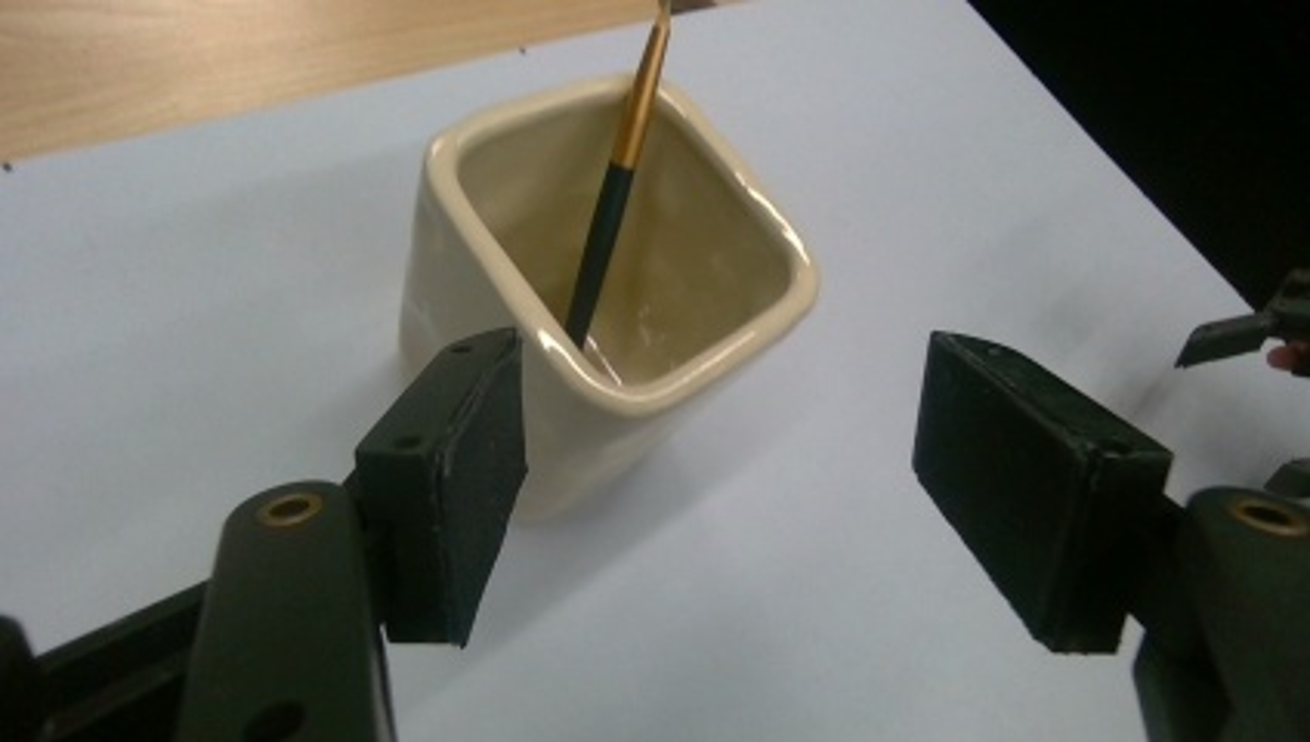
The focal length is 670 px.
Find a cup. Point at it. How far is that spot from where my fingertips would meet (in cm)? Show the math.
Where the fingertips would meet: pixel (715, 383), depth ~ 11.2 cm
Cup: pixel (712, 282), depth ~ 20.2 cm
Forward = object depth - fingertip depth = 20.2 - 11.2 = 9.0 cm
Right of the fingertips ~ 0.7 cm
Down from the fingertips ~ -2.9 cm
Total distance = sqrt(forward**2 + right**2 + down**2) = sqrt(9.0**2 + 0.7**2 + (-2.9)**2) = 9.5 cm
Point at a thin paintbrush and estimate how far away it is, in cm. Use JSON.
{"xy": [607, 221], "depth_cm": 18.3}
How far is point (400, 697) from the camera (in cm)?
19.4
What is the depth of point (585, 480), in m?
0.189
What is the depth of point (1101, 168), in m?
0.504
